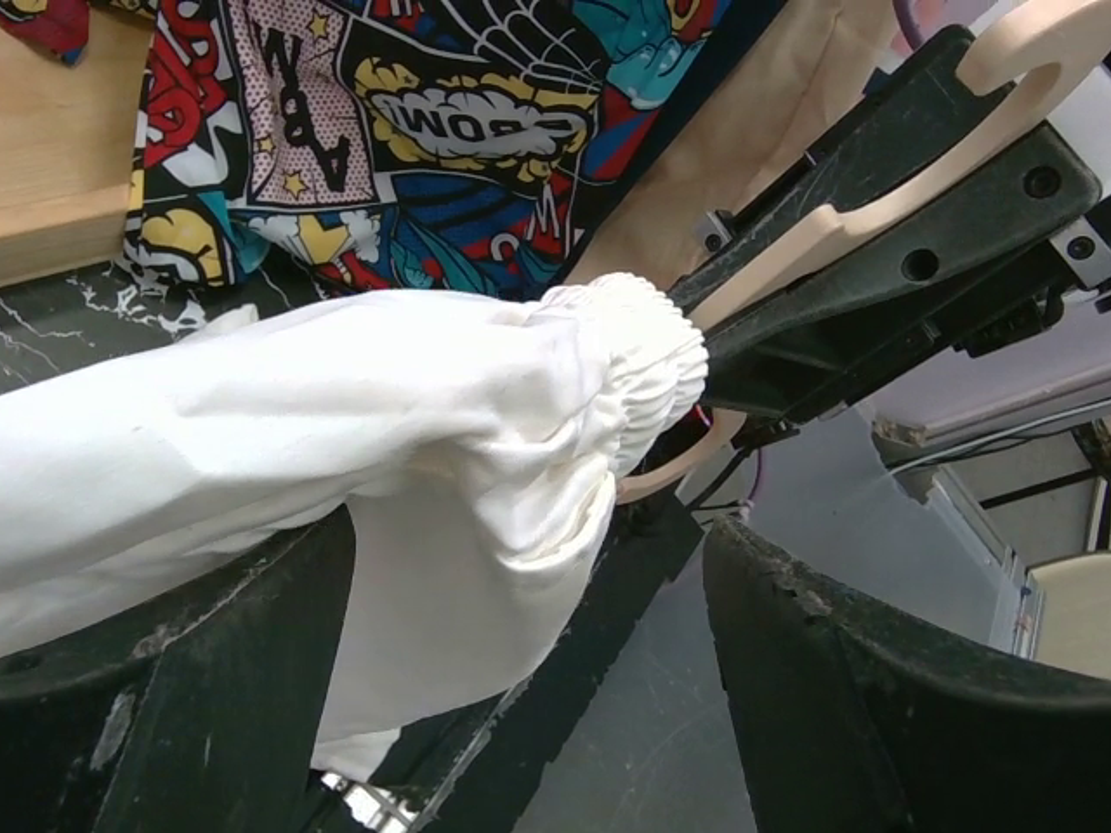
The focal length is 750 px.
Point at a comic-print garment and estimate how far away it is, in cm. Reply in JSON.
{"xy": [401, 137], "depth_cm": 51.1}
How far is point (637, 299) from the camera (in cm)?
17.2
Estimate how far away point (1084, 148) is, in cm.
19.1
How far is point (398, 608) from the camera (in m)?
0.151
